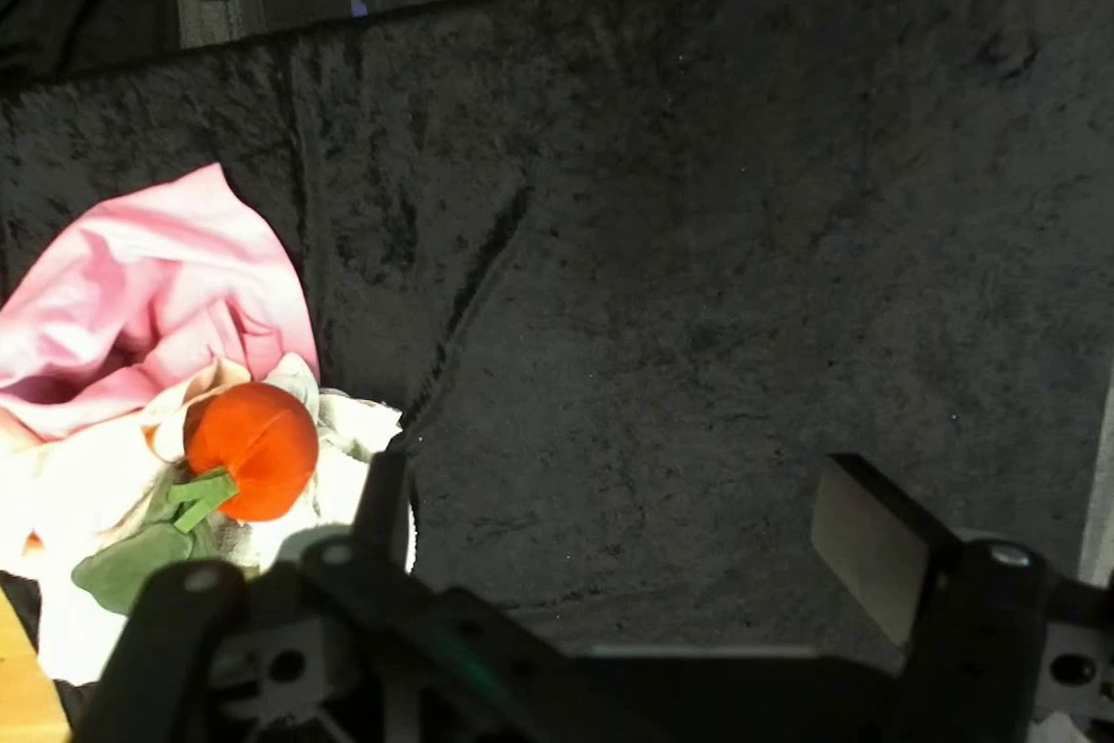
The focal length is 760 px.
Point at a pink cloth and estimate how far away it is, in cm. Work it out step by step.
Pixel: (160, 289)
Opposite edges: (108, 201), (156, 395)
Size in the image = sqrt((156 - 108)^2 + (395 - 201)^2) = 200 px
Real size ≈ 12.6 cm
Distance from the camera = focal length * real size / size in the image = 760 * 12.6 / 200 = 47.9 cm
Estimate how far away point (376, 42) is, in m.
0.452
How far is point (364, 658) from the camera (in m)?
0.101
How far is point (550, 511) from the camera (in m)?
0.575
